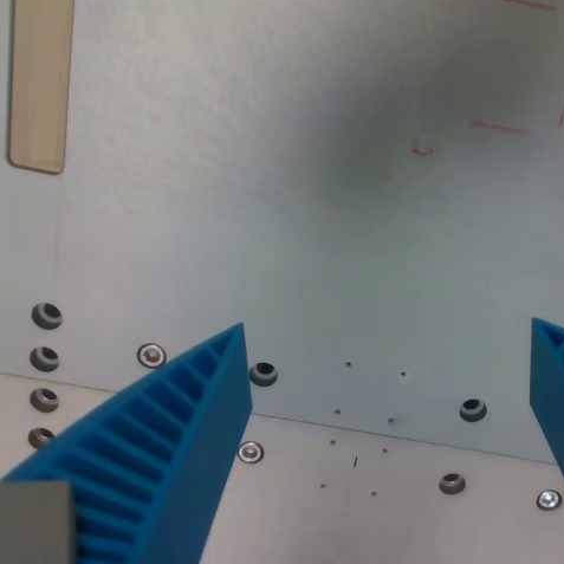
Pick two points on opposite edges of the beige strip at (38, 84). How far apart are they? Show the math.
True span ≈ 3.4 cm
Opposite edges: (8, 83), (68, 86)
Span in pixels = sqrt((68 - 8)^2 + (86 - 83)^2) = 60 px
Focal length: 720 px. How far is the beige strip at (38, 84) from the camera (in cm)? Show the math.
Depth = focal length * true span / span in pixels = 720 * 3.4 / 60 = 40.8 cm
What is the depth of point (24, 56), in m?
0.404
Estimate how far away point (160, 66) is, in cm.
40.8
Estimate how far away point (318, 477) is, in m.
0.547
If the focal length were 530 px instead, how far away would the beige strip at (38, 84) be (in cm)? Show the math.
Depth = focal length * true span / span in pixels = 530 * 3.4 / 60 = 30.0 cm
